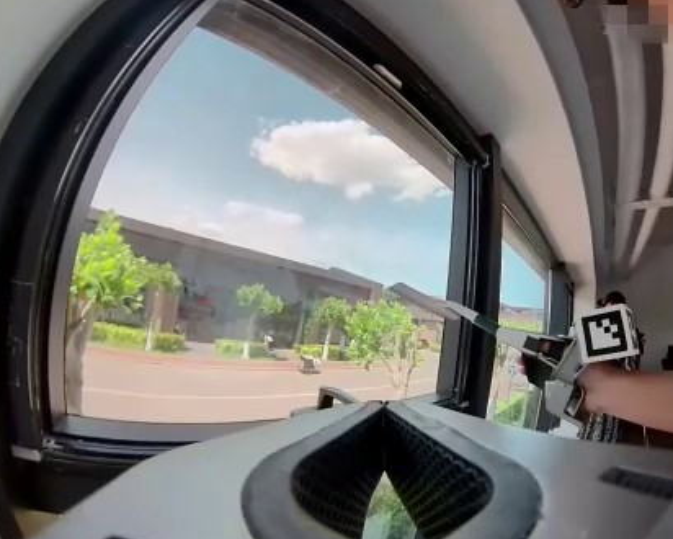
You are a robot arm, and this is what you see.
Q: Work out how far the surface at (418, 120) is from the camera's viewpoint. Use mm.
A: About 629 mm
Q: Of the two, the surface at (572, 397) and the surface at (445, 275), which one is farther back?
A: The surface at (445, 275)
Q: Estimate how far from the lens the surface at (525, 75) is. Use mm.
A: About 444 mm
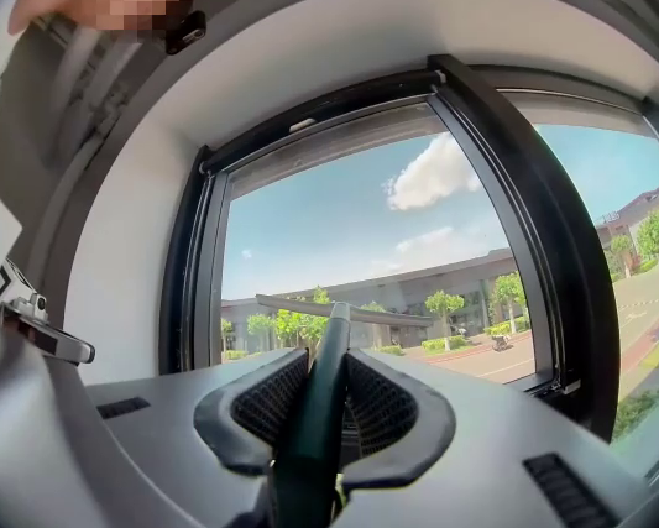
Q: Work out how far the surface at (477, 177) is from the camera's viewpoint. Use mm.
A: About 340 mm
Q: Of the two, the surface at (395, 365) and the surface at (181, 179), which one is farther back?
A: The surface at (181, 179)
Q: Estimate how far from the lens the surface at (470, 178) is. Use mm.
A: About 348 mm
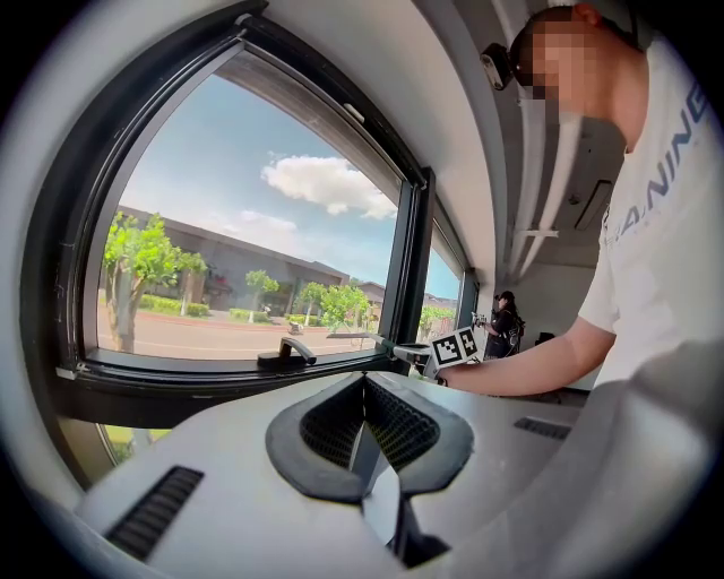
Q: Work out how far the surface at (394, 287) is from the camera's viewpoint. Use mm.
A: About 653 mm
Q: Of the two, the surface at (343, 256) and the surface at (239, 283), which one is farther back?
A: The surface at (343, 256)
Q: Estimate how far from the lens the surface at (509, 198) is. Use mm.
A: About 958 mm
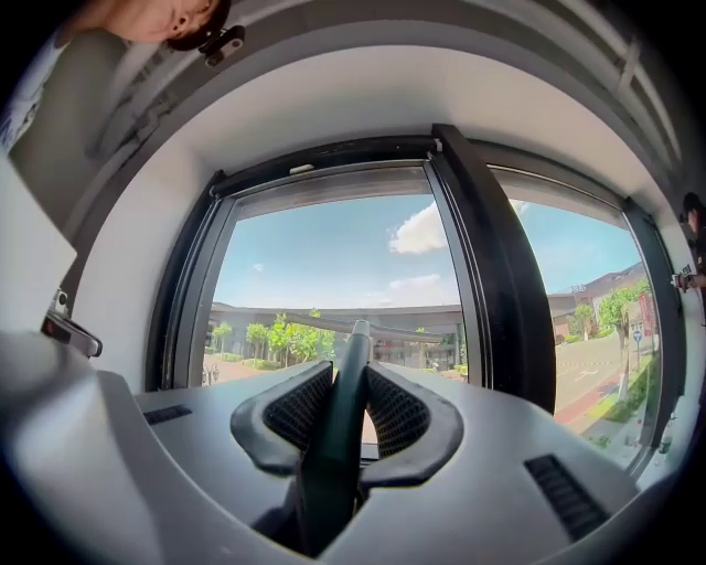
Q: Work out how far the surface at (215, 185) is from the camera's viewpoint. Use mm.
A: About 511 mm
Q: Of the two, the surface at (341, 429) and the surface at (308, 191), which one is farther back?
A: The surface at (308, 191)
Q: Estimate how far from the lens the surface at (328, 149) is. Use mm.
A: About 425 mm
